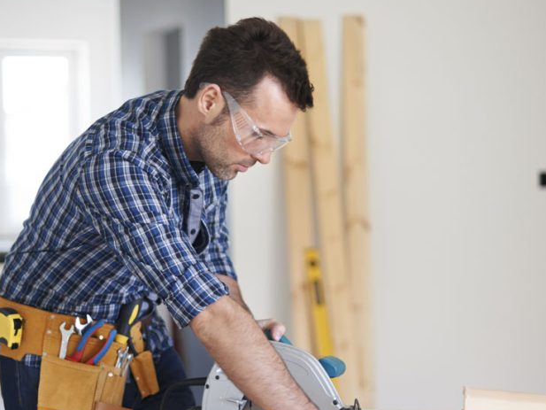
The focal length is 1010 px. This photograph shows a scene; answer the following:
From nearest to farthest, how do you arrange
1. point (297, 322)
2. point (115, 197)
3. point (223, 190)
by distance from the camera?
1. point (115, 197)
2. point (223, 190)
3. point (297, 322)

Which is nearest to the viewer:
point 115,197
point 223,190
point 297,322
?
point 115,197

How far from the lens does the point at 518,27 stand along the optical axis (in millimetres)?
4681

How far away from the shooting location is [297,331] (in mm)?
4266

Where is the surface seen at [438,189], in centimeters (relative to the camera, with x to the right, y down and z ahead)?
(75, -7, 458)

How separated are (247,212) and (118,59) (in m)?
4.14

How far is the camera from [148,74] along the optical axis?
518 centimetres

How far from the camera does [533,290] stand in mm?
4724

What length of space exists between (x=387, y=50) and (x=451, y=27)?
1.10 ft

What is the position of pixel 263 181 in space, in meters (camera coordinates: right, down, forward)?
(-0.04, -0.10, 4.36)

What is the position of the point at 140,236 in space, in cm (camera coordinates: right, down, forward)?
(-23, 6, 177)

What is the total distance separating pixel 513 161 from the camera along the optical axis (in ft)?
15.4

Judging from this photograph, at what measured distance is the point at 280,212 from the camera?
4.38 meters

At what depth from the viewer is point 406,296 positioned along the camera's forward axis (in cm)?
453

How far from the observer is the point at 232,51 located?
1941 mm

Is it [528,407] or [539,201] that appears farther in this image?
[539,201]

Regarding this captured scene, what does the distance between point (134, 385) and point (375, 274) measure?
2.41 meters

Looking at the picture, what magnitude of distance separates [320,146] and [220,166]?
7.54 ft

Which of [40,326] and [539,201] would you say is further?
[539,201]

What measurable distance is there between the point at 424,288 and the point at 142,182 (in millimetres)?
2914

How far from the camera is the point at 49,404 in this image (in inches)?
81.5

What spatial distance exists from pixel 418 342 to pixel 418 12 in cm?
148

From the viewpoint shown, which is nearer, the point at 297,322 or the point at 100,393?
the point at 100,393
